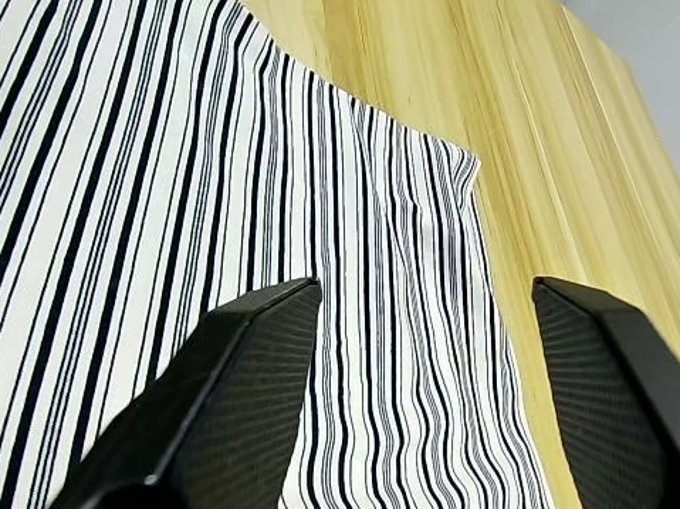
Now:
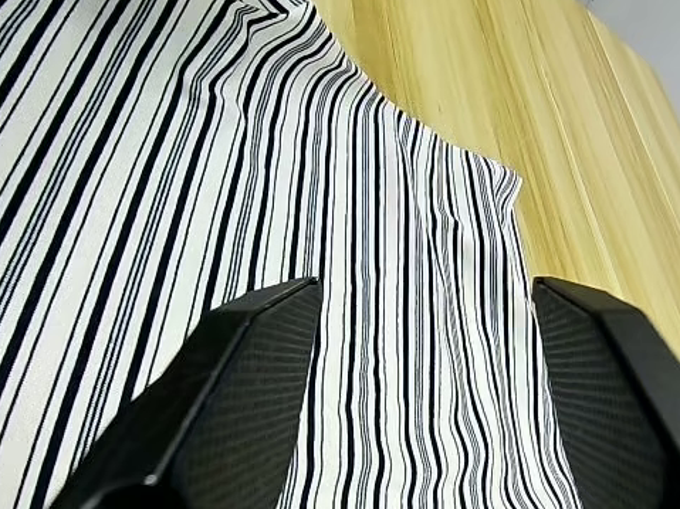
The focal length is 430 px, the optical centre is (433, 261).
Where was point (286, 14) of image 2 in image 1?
moved
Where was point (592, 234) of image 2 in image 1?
[558, 223]
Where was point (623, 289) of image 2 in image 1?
[588, 276]
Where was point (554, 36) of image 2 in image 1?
[527, 30]
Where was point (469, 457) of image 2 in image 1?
[430, 424]
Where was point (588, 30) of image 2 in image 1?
[562, 25]
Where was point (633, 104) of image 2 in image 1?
[605, 98]
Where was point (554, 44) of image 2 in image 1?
[526, 38]
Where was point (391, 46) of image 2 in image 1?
[360, 37]
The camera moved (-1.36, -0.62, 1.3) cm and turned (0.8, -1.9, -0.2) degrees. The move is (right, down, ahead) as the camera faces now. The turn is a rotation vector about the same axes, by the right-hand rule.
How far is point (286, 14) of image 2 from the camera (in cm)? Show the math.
Same point in image 1: it moved, so can't triangulate
Depth by eye ≈ 26.6 cm
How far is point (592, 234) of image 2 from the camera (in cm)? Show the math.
Same point in image 1: (558, 223)
Lens distortion: small
Without the rotation = (558, 223) rotated by (-0.8, 1.9, 0.2) degrees = (574, 229)
Parallax in x = 574 − 592 = -18 px
Pixels from centre = 574 − 433 = 141 px
Depth = (focal length × move right − pixels from centre × move ahead) ÷ parallax = (430 × (-1.36) − 141 × 1.3) ÷ (-18) = (-584.8 − 183.3) ÷ (-18) = -768.1 ÷ (-18) = 42.7 cm
